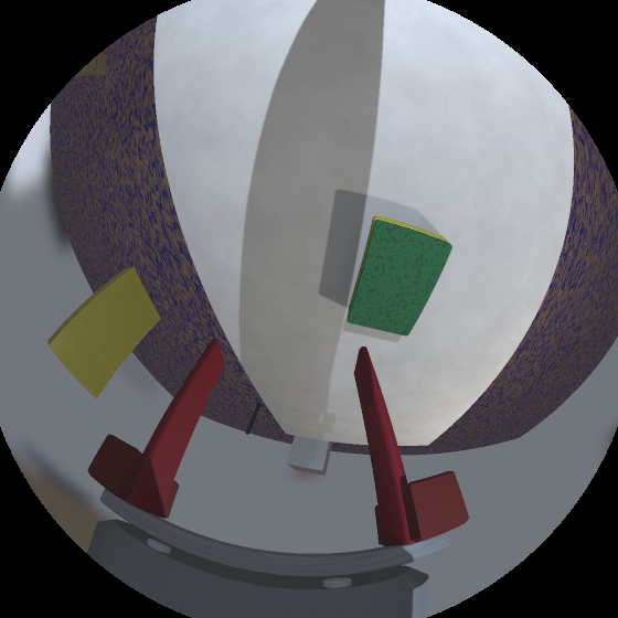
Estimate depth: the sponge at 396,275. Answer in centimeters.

About 17.5 centimeters.

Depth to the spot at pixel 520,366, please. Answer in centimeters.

Maybe 120.8 centimeters.

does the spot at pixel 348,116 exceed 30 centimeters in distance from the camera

No

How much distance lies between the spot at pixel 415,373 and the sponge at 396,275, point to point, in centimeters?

That's roughly 19.7 centimeters.

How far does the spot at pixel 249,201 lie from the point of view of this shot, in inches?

The spot at pixel 249,201 sits about 7.3 inches away.

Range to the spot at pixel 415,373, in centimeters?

It's 28.8 centimeters away.

